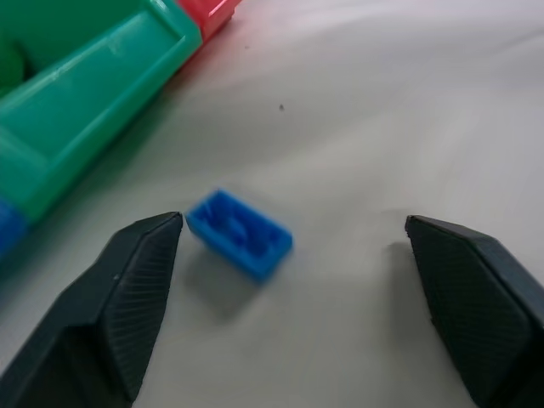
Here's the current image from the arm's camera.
Which has the larger distance to the camera, the spot at (280, 161) or the block located at (240, 234)?
Answer: The spot at (280, 161).
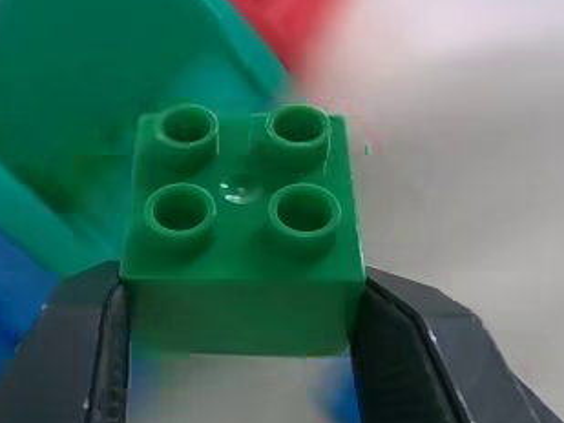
Which has the larger distance to the camera, the green block located at (247, 225) or the spot at (17, 361)?
Answer: The green block located at (247, 225).
